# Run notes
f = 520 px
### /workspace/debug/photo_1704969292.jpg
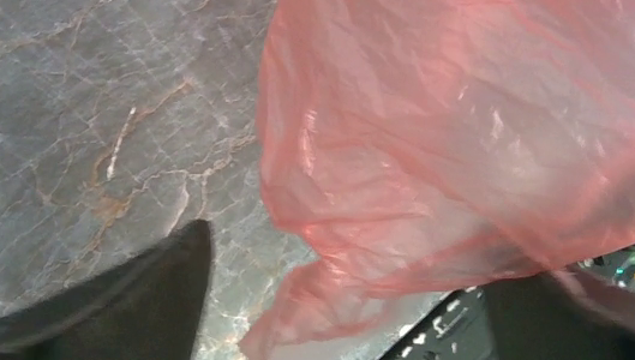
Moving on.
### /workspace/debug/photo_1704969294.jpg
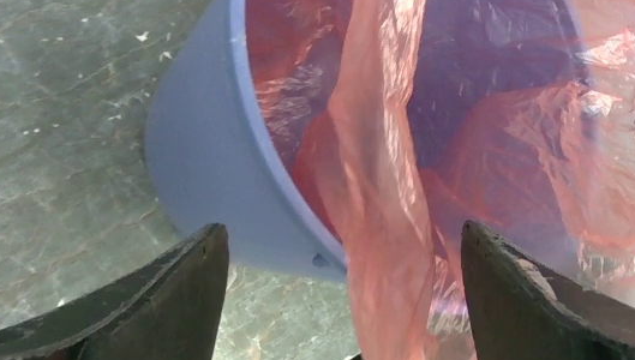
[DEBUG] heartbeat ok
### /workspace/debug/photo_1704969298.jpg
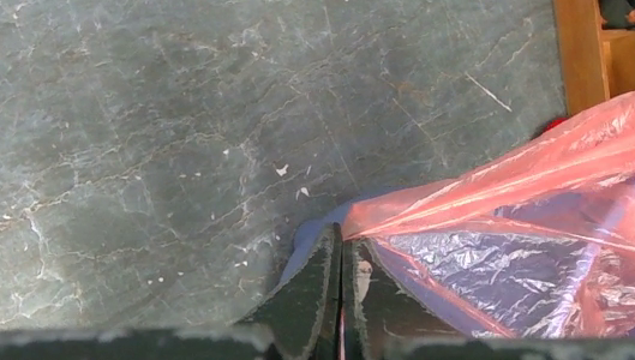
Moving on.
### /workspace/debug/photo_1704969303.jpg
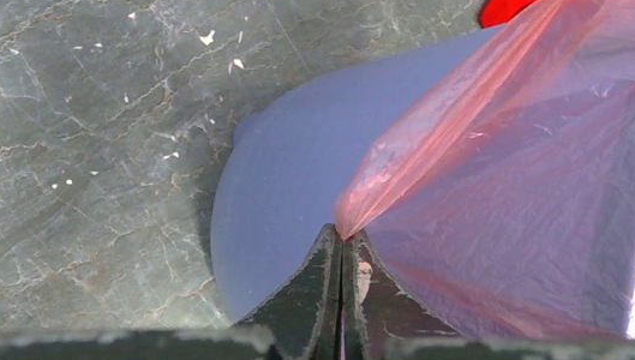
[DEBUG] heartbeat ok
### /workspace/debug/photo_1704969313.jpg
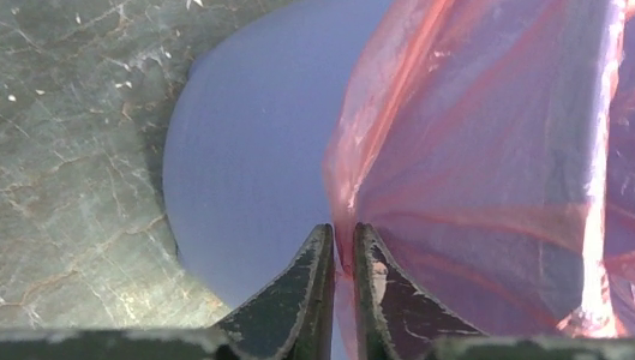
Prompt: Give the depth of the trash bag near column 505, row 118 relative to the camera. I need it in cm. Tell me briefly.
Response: Somewhere near 11.7 cm.

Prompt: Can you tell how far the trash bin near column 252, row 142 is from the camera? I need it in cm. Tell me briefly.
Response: It's about 22.9 cm away.

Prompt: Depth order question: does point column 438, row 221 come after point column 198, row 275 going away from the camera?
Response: no

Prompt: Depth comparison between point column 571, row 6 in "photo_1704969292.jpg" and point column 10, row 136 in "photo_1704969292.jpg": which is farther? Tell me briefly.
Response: Probably point column 10, row 136 in "photo_1704969292.jpg".

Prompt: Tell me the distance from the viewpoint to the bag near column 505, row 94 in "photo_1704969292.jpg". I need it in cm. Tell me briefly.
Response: About 10.1 cm from the camera.

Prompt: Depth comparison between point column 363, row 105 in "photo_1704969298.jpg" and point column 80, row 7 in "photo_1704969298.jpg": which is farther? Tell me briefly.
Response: Point column 363, row 105 in "photo_1704969298.jpg" is further away.

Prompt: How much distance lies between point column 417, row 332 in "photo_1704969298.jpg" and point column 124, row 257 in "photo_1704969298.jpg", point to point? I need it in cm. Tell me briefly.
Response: Best guess: 31.8 cm.

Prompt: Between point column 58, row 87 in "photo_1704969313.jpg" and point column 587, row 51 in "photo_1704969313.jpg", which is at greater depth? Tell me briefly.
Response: Point column 58, row 87 in "photo_1704969313.jpg" is more distant.

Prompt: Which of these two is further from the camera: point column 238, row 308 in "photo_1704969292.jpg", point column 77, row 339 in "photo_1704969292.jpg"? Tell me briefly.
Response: The farther one is point column 238, row 308 in "photo_1704969292.jpg".

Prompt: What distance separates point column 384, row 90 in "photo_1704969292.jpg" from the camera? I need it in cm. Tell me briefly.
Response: Around 10.9 cm.

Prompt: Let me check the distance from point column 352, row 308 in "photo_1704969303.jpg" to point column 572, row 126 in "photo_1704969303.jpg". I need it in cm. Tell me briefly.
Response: The distance is about 6.5 cm.

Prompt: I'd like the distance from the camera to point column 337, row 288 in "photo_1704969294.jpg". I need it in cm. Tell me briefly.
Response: The depth is 51.8 cm.

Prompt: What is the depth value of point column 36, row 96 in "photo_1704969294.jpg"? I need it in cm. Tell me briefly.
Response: The camera is 40.8 cm from point column 36, row 96 in "photo_1704969294.jpg".

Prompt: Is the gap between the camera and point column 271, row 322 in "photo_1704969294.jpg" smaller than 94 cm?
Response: yes

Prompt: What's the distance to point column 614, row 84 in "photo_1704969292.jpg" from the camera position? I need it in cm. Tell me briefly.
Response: Roughly 9.5 cm from the viewpoint.

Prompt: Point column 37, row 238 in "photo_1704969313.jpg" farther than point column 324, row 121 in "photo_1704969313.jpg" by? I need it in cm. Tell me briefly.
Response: 9.2 cm more distance.

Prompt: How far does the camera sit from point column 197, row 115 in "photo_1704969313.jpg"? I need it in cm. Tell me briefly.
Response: Its depth is about 27.5 cm.

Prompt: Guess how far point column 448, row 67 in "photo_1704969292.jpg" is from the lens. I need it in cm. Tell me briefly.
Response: Its depth is about 10.4 cm.

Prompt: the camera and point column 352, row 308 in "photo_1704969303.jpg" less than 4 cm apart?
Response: no

